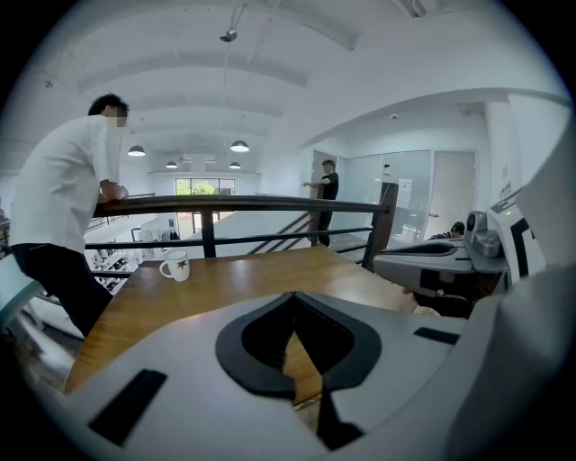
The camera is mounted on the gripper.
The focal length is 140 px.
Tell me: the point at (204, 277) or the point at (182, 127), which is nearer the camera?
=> point at (204, 277)
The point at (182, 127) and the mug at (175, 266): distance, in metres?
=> 4.78
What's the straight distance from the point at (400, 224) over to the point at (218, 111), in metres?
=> 5.64
